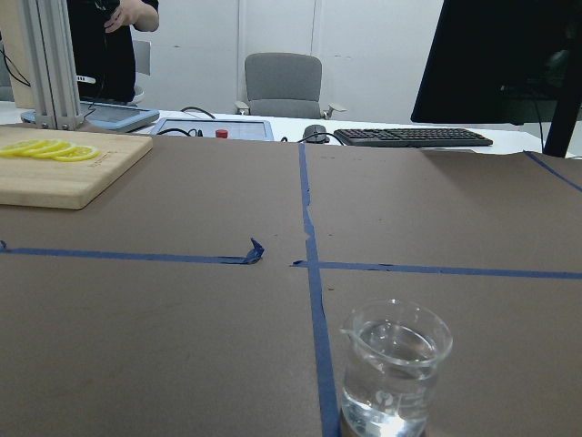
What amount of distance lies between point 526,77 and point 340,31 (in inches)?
70.76

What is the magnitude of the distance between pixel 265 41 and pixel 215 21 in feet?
0.974

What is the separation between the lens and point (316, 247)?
15.84 inches

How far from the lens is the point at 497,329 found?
307 mm

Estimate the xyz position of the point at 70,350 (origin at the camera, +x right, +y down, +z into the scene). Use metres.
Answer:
(-0.138, 0.083, 0.261)

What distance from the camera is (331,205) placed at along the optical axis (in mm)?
497

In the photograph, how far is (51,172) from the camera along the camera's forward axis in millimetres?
481

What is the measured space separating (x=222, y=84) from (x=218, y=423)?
97.73 inches

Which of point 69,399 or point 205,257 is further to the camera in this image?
point 205,257

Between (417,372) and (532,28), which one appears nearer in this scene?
(417,372)

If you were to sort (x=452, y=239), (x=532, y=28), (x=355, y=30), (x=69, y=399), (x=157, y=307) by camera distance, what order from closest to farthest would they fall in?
(x=69, y=399), (x=157, y=307), (x=452, y=239), (x=532, y=28), (x=355, y=30)

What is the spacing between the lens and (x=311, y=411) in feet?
0.760

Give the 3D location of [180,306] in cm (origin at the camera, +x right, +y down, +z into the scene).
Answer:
(-8.2, 6.5, 30.7)

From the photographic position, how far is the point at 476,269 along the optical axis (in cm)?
38.3

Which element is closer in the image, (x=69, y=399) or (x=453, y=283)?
(x=69, y=399)

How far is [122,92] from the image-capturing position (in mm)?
1647

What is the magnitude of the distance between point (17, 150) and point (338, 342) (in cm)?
46.8

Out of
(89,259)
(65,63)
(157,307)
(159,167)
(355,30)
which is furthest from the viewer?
(355,30)

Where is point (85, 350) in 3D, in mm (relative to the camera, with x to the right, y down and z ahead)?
(-129, 83, 262)

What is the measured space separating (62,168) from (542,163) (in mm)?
733

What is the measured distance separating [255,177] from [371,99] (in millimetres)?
2181

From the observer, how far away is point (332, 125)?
1.334m

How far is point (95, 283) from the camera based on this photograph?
0.326 m
